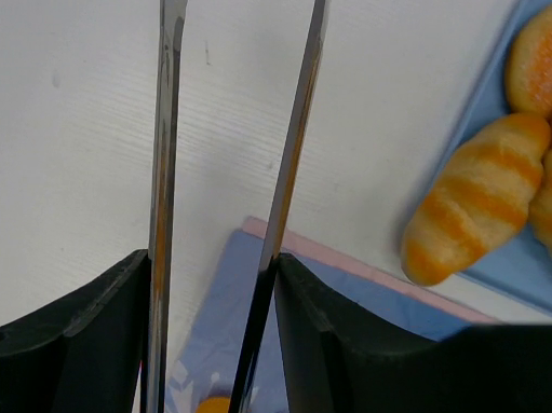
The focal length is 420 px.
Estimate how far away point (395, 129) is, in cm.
30.1
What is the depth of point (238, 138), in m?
0.300
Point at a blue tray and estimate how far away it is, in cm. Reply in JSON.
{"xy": [521, 270], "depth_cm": 30.9}
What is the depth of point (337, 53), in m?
0.295
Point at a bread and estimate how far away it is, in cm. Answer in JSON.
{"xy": [473, 210], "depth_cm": 26.1}
